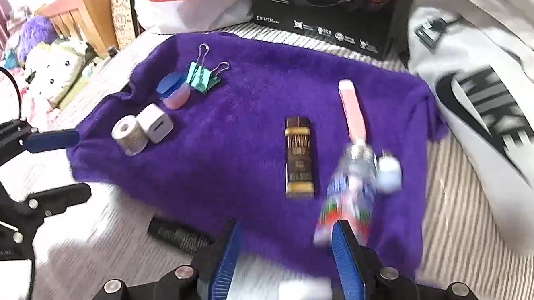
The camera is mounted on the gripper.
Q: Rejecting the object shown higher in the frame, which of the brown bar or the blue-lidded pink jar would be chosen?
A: the brown bar
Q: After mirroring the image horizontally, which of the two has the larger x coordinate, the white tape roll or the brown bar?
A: the white tape roll
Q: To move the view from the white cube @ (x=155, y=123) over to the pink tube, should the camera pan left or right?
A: right
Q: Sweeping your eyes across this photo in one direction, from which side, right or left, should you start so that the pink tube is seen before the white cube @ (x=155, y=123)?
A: right
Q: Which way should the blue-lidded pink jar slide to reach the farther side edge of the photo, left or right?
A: right
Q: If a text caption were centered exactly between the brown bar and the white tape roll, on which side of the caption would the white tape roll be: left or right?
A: left
